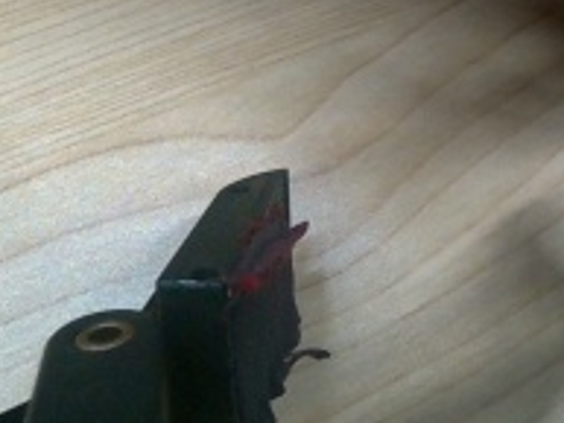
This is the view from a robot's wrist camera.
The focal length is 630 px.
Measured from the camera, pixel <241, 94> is 12.4 centimeters away.
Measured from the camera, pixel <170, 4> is 13.5 centimeters away.
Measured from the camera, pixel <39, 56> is 13.3 centimeters away.
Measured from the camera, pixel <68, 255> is 11.5 centimeters away.
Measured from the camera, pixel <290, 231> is 10.6 centimeters away.
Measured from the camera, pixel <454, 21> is 12.4 centimeters away.
